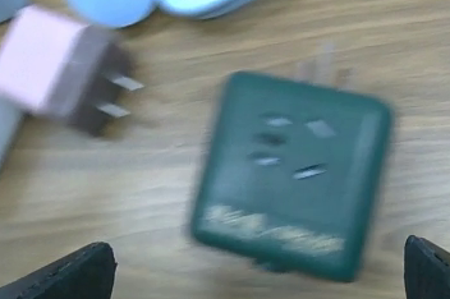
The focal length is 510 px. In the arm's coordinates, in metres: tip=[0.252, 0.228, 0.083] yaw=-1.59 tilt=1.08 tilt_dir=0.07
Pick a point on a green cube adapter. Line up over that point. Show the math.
Green cube adapter: at (292, 176)
Where the gripper would land: (257, 254)
Error right in the picture ≈ 0.011 m
Error up in the picture ≈ 0.021 m
Picture right, in the arm's axes = (cos(yaw), sin(yaw)) = (cos(-1.59), sin(-1.59)) = (-0.019, -1.000)
Picture up, in the arm's axes = (-sin(yaw), cos(yaw)) = (1.000, -0.019)
Move = error right · picture right + error up · picture up = 0.011 · (-0.019, -1.000) + 0.021 · (1.000, -0.019) = (0.021, -0.011) m
Goal = tip + move = (0.252, 0.228) + (0.021, -0.011) = (0.273, 0.217) m
Distance to move = √(0.021² + (-0.011)²) = 0.024 m
Lined up before moving (within 0.02 m)? 0.024 ≥ 0.02, so no
